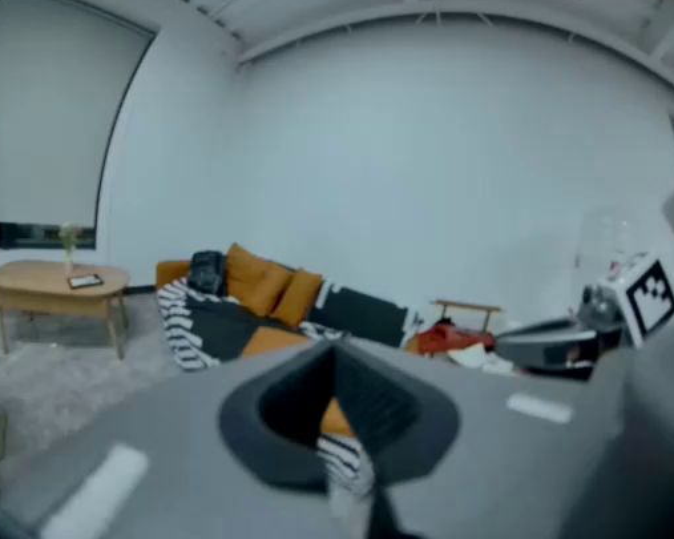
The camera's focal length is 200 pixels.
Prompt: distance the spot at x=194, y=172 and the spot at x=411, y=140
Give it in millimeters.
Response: 1914 mm

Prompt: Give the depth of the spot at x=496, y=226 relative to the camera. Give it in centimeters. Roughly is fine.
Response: 87 cm

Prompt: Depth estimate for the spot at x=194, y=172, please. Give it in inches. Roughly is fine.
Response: 60 in

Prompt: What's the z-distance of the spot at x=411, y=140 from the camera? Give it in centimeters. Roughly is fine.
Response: 100 cm

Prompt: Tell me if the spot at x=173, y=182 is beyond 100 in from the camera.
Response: no

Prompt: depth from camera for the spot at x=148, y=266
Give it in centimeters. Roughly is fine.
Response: 141 cm

